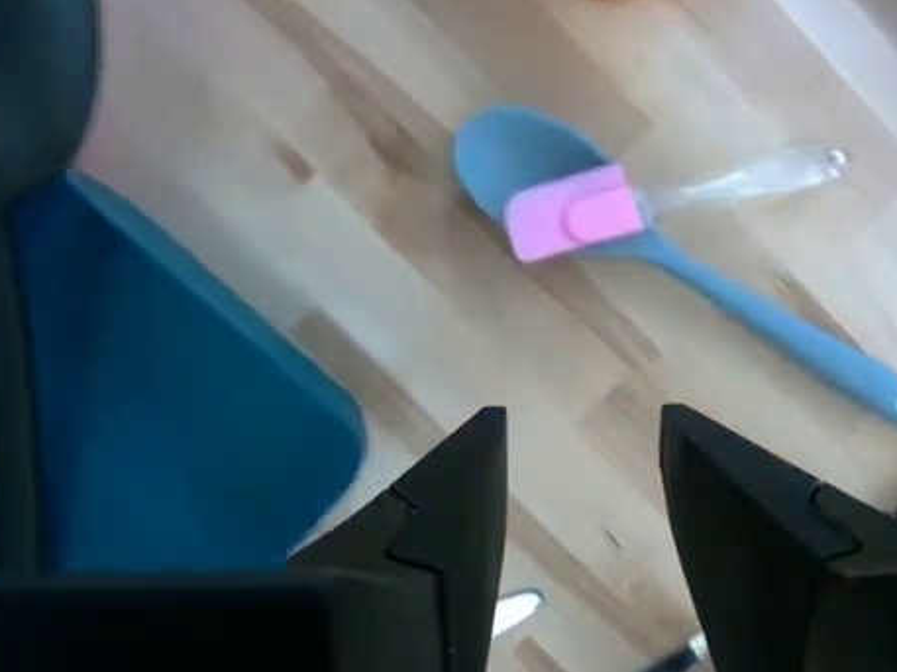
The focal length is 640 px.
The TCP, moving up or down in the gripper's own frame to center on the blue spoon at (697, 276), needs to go 2.7 cm down.
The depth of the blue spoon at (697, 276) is 30.4 cm.
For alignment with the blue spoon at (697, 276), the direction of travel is right.
